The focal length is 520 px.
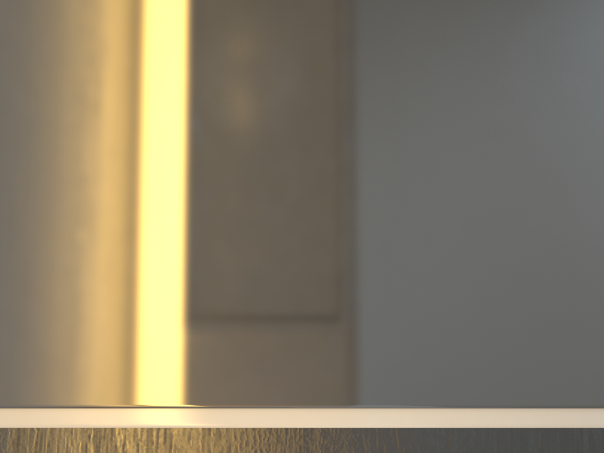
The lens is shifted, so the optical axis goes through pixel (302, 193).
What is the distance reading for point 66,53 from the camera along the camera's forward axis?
251 millimetres

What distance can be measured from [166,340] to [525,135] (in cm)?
19

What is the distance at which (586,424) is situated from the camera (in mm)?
241

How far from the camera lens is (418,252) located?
9.6 inches

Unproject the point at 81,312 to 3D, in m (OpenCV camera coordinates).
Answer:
(-0.10, 0.06, 0.24)

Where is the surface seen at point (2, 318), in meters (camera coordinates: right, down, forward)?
(-0.14, 0.06, 0.24)

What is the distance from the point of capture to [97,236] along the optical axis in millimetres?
245

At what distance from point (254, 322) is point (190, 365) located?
4 cm

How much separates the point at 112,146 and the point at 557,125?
21 centimetres

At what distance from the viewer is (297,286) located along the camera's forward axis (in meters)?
0.24

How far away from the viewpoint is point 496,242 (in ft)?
0.80

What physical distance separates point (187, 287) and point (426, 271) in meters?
0.11

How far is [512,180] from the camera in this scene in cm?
25

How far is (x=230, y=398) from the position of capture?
0.24 m

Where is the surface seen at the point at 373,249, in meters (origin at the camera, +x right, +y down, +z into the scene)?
(0.03, 0.03, 0.24)

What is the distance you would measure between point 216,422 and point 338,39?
19cm

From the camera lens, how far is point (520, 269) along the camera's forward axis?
0.24 m
